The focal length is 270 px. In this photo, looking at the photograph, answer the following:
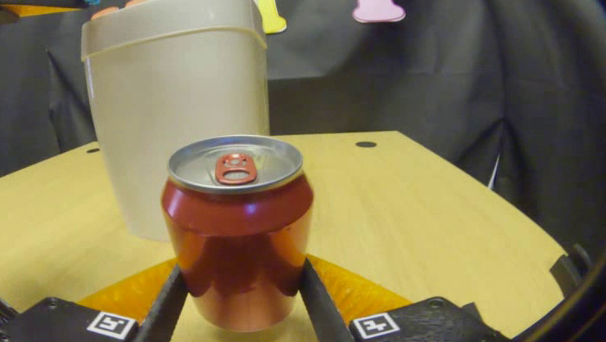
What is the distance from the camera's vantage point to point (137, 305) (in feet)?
0.259

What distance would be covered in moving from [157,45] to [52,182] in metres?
0.552

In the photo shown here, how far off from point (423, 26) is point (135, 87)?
810mm

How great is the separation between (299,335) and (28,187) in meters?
0.701

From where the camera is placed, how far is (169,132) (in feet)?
0.750

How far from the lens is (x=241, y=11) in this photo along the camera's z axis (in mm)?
201

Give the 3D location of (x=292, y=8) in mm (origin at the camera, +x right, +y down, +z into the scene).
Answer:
(-4, -556, 656)

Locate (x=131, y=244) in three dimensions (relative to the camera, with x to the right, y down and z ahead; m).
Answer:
(-0.204, 0.110, 0.260)

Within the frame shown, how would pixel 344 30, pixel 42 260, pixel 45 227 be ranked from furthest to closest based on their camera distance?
pixel 344 30, pixel 45 227, pixel 42 260

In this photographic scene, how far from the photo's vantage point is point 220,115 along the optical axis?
23.4 centimetres

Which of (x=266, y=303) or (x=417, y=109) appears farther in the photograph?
(x=417, y=109)

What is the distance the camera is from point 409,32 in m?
0.647

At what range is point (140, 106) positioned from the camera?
21.4 centimetres

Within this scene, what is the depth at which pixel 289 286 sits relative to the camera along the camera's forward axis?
0.120 metres

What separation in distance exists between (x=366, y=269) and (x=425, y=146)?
673 mm

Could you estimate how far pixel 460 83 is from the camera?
2.255 ft

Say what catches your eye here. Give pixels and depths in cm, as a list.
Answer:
- pop can [239,231]: 8.5 cm

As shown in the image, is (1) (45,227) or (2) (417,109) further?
(2) (417,109)
